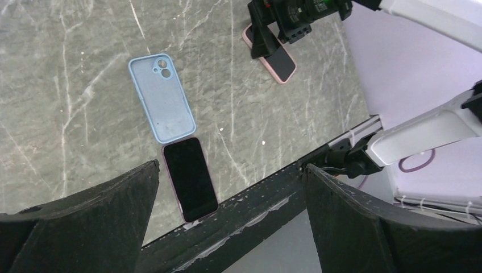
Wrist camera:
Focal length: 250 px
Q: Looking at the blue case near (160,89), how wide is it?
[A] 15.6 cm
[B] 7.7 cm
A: B
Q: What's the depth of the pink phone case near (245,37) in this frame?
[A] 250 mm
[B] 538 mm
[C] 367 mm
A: B
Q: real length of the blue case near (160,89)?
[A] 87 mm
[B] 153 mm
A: B
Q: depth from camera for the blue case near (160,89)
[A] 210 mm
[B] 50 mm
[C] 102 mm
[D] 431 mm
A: D
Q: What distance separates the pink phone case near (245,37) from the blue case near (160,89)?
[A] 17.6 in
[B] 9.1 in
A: B
